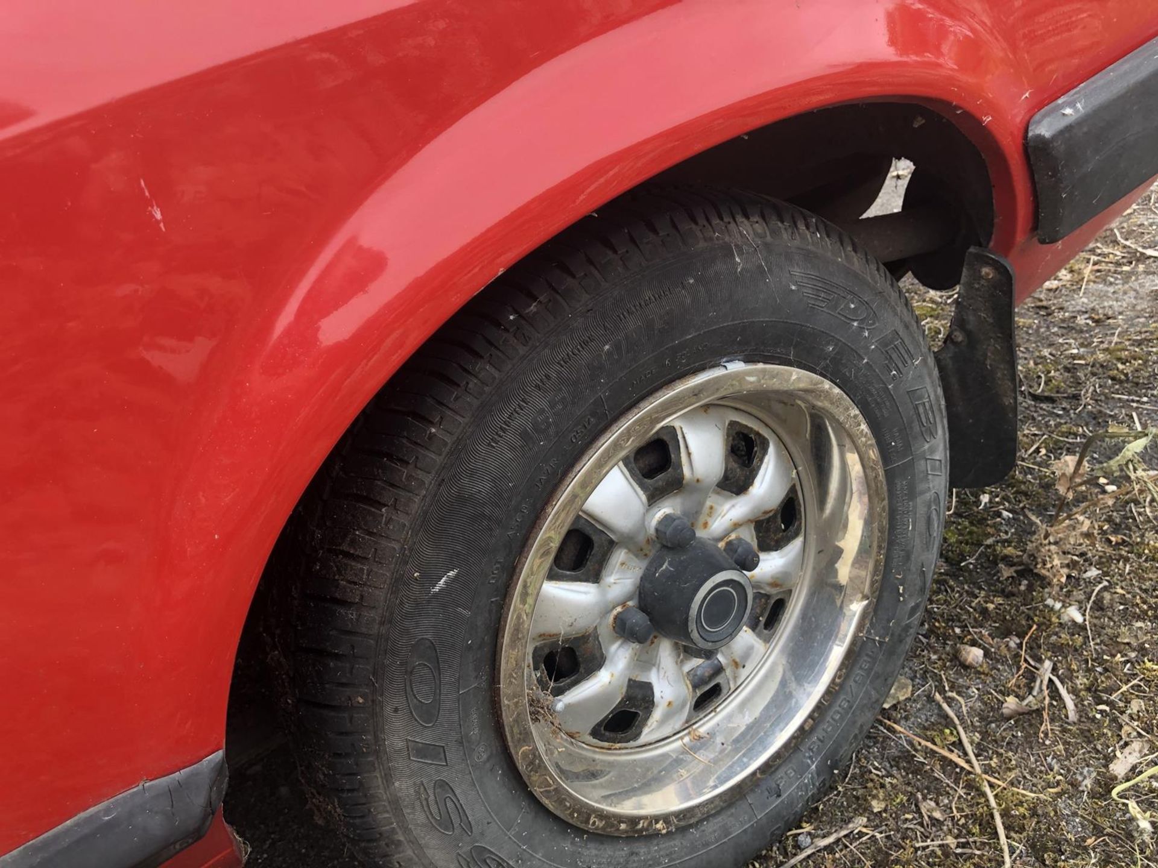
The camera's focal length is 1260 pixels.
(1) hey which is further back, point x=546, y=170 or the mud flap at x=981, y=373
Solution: The mud flap at x=981, y=373
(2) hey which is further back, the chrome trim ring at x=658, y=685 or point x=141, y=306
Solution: The chrome trim ring at x=658, y=685
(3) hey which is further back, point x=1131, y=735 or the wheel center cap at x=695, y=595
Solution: Point x=1131, y=735
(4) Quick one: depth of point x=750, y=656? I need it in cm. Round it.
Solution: ~99 cm
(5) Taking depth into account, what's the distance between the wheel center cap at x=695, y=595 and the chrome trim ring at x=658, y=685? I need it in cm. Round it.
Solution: ~10 cm
